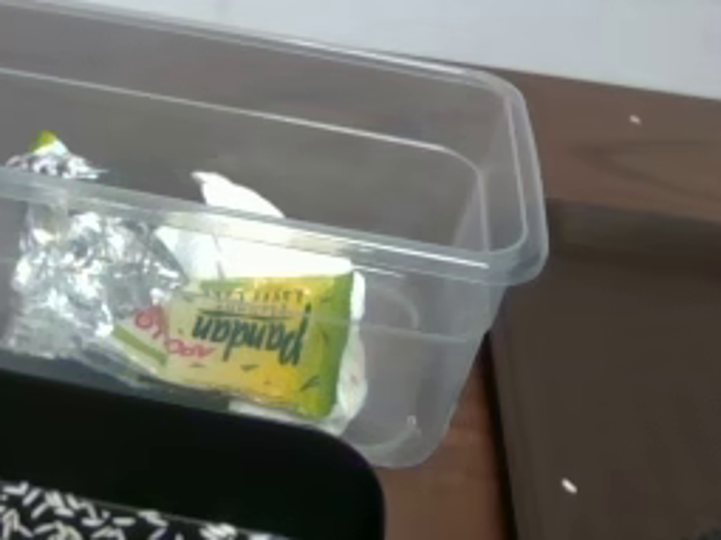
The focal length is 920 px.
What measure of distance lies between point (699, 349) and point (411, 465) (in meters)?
0.155

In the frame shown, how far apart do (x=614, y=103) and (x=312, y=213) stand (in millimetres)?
288

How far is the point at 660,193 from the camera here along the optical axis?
1.697ft

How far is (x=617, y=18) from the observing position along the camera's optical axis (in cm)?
60.2

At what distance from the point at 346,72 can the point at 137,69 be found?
8.5 centimetres

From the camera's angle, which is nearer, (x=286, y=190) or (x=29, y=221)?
(x=29, y=221)

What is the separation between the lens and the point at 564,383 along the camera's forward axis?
37.2 centimetres

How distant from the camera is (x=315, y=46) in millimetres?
359

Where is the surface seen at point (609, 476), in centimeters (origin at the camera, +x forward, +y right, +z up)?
(33.6, 8.6, -7.2)

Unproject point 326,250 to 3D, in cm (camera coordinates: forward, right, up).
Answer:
(25.5, -1.0, 0.6)

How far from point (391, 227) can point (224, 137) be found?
80mm

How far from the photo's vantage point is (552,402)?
1.183ft

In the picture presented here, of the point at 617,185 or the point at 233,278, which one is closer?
the point at 233,278

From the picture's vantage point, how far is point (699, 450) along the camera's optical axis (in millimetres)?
356

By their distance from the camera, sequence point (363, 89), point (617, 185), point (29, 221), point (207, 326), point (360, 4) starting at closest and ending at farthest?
point (29, 221), point (207, 326), point (363, 89), point (617, 185), point (360, 4)

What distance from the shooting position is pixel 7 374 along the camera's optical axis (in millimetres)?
263

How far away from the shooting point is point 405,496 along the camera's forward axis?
0.313m

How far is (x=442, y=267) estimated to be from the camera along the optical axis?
255 mm

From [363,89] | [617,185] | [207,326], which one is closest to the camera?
[207,326]

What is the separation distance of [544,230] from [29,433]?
0.166m

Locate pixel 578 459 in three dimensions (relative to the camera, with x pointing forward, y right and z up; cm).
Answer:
(33.9, 7.6, -6.7)

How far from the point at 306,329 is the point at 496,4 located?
38.0cm

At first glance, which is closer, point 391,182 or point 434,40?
point 391,182
